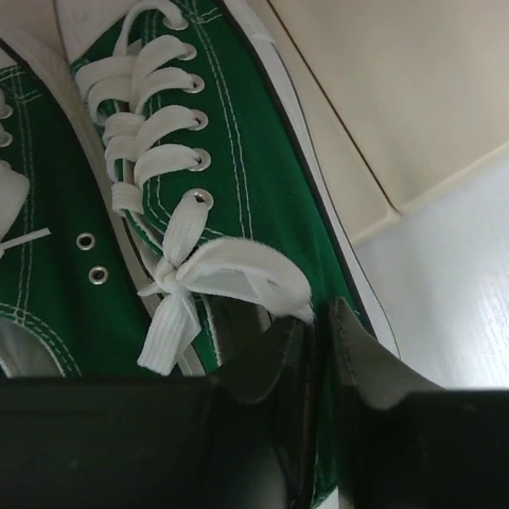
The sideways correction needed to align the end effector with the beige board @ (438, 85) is 51 millimetres right.
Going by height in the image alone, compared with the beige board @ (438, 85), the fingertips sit lower.
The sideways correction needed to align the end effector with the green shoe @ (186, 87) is 52 millimetres left.
